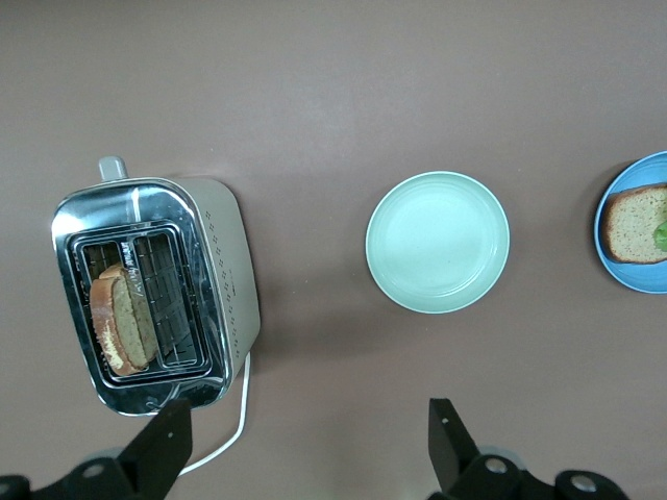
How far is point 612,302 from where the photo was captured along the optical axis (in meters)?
0.593

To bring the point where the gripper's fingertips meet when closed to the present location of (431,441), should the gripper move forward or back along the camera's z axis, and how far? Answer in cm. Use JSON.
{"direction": "back", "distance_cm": 2.2}

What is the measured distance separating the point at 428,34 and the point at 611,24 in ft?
0.782

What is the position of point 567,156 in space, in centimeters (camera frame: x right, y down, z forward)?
(32.0, -13.6, 55.6)

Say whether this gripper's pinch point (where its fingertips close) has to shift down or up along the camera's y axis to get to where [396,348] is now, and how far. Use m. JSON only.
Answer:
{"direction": "down", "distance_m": 0.079}

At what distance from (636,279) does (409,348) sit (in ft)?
1.112

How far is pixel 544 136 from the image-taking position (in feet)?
1.808

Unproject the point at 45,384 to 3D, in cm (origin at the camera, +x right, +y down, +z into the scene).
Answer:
(-45.2, 20.2, 62.1)

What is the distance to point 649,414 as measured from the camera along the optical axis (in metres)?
0.624

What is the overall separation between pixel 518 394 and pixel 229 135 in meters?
0.575

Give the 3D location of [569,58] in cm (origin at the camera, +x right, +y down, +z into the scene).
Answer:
(31.0, -26.1, 53.3)

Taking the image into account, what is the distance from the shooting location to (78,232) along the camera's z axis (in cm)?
39.4

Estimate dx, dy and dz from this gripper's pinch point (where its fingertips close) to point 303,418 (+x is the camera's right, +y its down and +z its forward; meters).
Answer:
(-0.041, 0.193, 0.464)

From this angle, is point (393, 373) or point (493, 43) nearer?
point (493, 43)

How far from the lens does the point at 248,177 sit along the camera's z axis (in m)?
0.563

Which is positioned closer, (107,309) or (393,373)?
(107,309)

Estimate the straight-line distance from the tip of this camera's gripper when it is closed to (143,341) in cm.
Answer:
30.9

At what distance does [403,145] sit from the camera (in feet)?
1.817

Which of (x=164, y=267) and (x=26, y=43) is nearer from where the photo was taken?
(x=164, y=267)

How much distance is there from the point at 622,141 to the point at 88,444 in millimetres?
919

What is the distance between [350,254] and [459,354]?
0.225 m

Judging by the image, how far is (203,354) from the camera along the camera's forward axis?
42.3cm

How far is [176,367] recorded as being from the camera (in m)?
0.425

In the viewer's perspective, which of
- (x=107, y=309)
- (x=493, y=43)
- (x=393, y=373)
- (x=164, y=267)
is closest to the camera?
(x=107, y=309)

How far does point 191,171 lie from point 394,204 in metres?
0.287

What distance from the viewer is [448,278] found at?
1.912 ft

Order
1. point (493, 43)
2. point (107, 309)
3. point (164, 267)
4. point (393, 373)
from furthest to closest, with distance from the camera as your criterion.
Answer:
point (393, 373) > point (493, 43) > point (164, 267) > point (107, 309)
